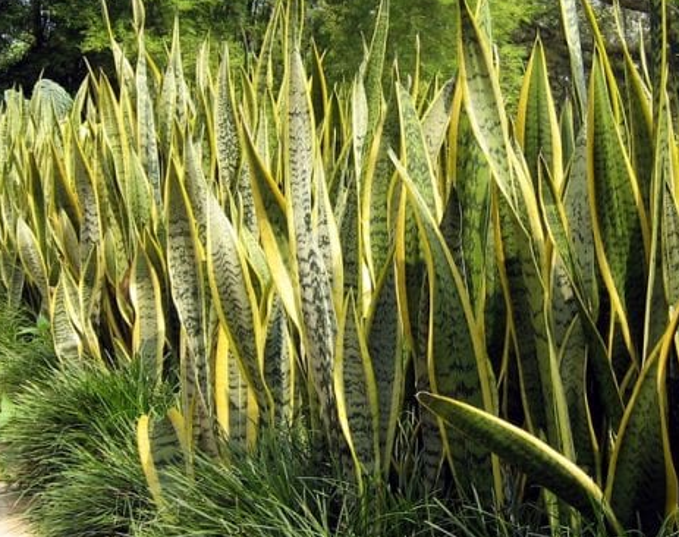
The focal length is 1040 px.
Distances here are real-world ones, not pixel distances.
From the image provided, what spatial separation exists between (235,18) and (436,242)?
58.0 ft

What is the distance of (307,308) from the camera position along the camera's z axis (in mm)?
1593

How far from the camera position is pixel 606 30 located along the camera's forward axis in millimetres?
22533

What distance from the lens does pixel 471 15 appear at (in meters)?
1.29

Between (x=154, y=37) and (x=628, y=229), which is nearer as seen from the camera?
(x=628, y=229)

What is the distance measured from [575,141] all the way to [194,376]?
33.1 inches

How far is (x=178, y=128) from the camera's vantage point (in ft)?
7.99

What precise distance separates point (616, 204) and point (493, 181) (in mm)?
182

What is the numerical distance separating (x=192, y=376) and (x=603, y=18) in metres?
19.5

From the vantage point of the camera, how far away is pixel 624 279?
1.38 metres

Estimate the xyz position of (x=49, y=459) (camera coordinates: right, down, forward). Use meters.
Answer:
(-0.65, 0.43, 2.38)

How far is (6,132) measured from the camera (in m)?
5.09

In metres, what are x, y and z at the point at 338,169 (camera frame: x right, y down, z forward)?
(0.00, -0.20, 2.15)

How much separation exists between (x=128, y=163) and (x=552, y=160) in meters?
1.50

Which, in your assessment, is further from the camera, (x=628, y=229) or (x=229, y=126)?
(x=229, y=126)

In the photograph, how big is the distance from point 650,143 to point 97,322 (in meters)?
1.87

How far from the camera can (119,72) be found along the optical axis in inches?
121

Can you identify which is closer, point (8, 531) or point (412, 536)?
point (412, 536)

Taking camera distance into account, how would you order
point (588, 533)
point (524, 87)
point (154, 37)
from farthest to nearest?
point (154, 37) > point (524, 87) > point (588, 533)

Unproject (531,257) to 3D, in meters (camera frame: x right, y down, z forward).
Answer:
(0.23, -0.01, 1.25)

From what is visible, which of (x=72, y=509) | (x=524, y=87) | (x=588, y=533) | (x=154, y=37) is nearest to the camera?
(x=588, y=533)

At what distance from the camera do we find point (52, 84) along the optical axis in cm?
594

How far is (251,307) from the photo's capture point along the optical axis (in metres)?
1.77
